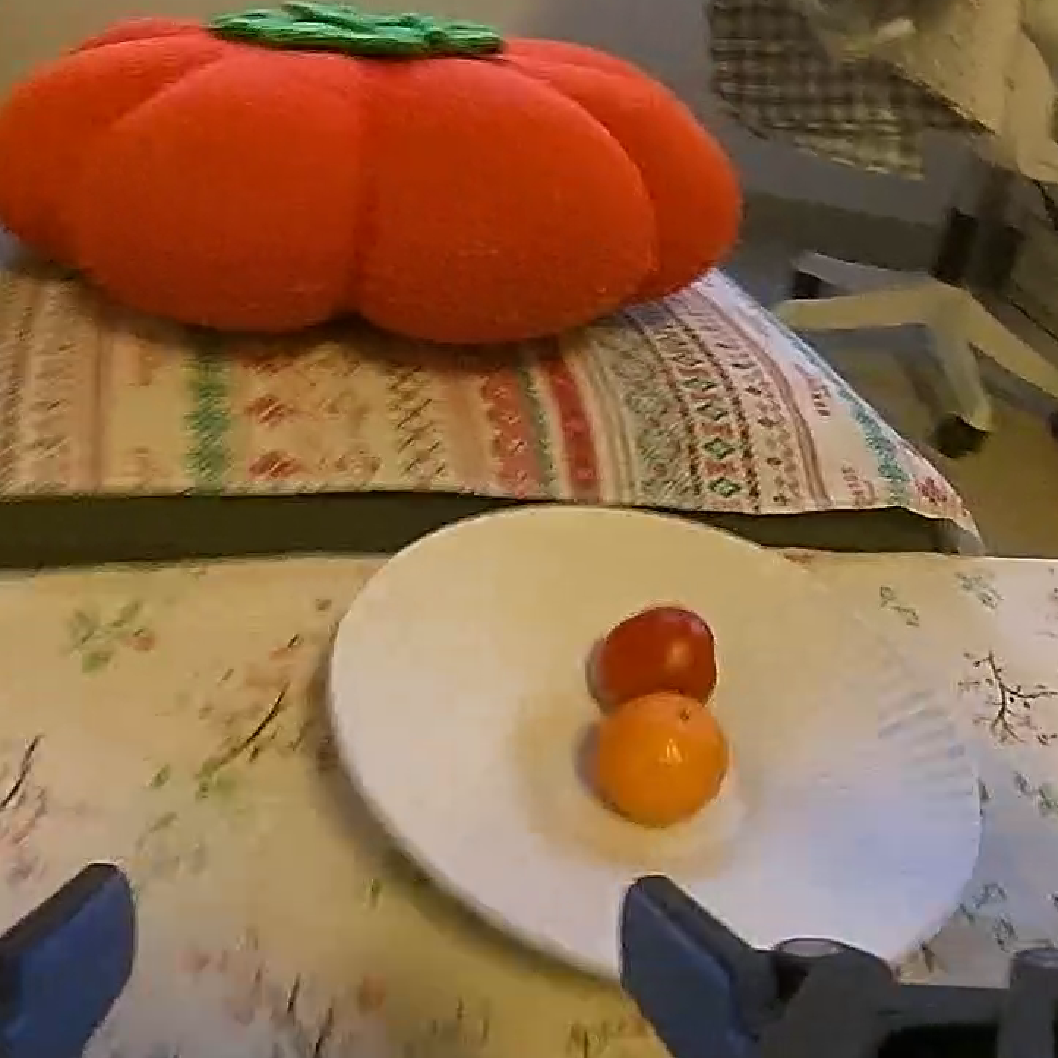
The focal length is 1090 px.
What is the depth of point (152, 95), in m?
0.407
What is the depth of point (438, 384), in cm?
44.1
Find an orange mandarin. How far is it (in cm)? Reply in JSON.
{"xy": [657, 760], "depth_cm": 32.2}
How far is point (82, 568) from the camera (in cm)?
39.8
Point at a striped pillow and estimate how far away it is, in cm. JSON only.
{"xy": [351, 430], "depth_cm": 42.3}
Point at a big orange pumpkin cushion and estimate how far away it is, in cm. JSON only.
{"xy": [359, 182], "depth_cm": 38.7}
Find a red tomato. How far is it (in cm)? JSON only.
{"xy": [650, 657], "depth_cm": 35.0}
